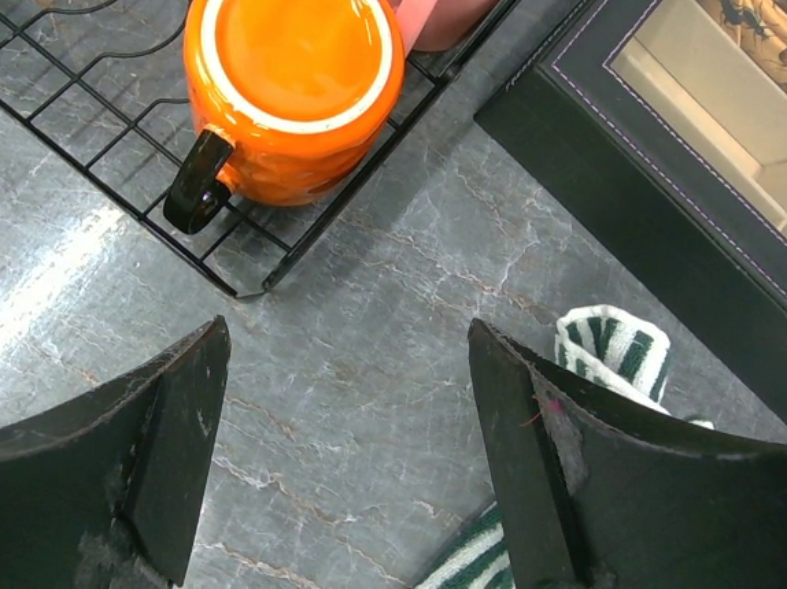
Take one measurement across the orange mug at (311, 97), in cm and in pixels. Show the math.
True size ~ 7.5 cm
Endpoints: (188, 83), (393, 107)
Apparent size = sqrt((393 - 188)**2 + (107 - 83)**2) = 206 px
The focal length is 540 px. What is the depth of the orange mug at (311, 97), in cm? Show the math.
Depth = focal length * true size / apparent size = 540 * 7.5 / 206 = 19.7 cm
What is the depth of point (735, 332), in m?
0.305
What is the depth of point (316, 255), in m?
0.299
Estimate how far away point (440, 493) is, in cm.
29.8
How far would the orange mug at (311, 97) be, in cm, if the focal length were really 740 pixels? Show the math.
Depth = focal length * true size / apparent size = 740 * 7.5 / 206 = 26.9 cm
